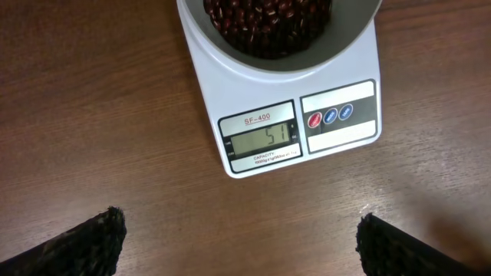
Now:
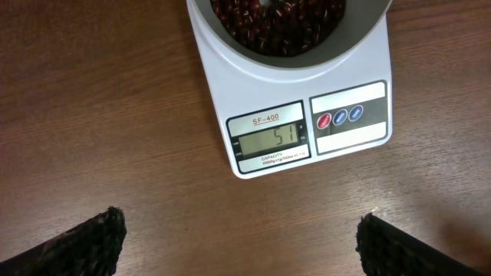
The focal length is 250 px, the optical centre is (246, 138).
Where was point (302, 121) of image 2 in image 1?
[293, 120]
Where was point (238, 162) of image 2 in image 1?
[231, 161]
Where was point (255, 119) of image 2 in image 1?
[247, 119]
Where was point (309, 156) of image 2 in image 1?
[301, 154]
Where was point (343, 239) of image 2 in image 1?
[336, 236]
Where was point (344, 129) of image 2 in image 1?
[334, 127]
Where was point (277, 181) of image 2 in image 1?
[269, 180]
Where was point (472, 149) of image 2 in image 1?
[459, 145]
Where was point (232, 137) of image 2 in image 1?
[224, 137]
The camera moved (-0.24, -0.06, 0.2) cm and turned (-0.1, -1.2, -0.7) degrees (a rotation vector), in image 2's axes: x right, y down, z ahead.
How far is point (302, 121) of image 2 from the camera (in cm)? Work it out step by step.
In image 1: (293, 120)
Lens distortion: small
With the camera's turn undone = (293, 120) rotated by (0.1, 1.2, 0.7) degrees = (299, 120)
Parallax in x = 299 - 302 = -3 px, too small to triangulate
Estimated depth ≈ 21.9 cm
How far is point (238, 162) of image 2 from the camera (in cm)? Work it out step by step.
In image 1: (231, 161)
Lens distortion: small
With the camera's turn undone = (231, 161) rotated by (0.1, 1.2, 0.7) degrees = (236, 160)
Parallax in x = 236 - 238 = -2 px, too small to triangulate
Estimated depth ≈ 22.7 cm
